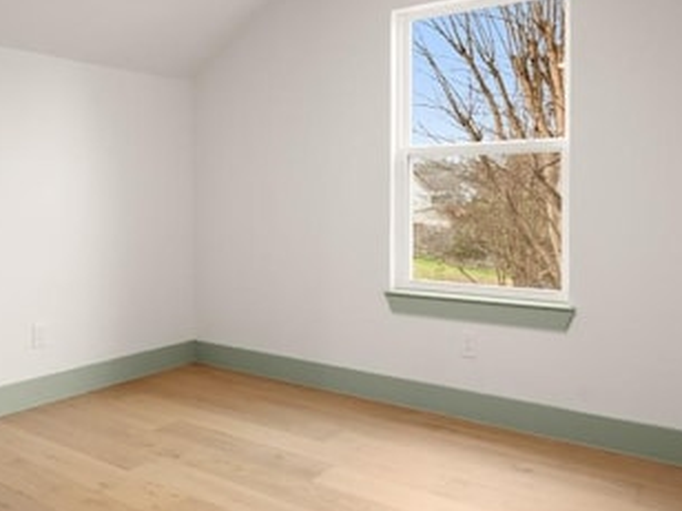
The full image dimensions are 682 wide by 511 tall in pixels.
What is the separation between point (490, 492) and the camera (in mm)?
2721

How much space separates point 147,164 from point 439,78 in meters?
1.95

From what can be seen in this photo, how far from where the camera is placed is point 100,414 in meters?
3.40

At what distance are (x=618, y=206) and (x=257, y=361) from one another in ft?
7.60

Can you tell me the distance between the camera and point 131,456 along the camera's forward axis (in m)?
2.89

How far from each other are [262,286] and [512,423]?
5.47ft

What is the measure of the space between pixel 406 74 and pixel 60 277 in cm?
233

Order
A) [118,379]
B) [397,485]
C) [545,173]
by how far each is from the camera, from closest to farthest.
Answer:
[397,485]
[545,173]
[118,379]

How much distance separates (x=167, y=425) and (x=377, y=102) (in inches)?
81.6

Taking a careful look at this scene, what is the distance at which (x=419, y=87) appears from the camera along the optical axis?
3.60 m

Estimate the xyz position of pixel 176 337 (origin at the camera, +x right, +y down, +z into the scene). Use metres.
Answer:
(-1.16, 0.55, 4.40)

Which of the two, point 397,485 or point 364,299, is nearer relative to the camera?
point 397,485

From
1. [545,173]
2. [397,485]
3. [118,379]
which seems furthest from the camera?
[118,379]

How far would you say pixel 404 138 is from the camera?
3.64 meters

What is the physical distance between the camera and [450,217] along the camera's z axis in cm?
360

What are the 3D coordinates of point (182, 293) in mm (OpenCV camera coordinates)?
(-1120, 251, 4408)

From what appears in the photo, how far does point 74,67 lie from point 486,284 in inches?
105

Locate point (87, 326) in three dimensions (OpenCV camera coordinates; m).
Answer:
(-1.54, 0.42, 3.78)

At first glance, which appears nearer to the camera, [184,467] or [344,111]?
[184,467]

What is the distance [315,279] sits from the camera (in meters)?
3.93

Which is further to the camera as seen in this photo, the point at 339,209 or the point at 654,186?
the point at 339,209

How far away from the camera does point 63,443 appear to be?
3.00 meters

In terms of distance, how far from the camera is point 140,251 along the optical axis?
13.4 ft
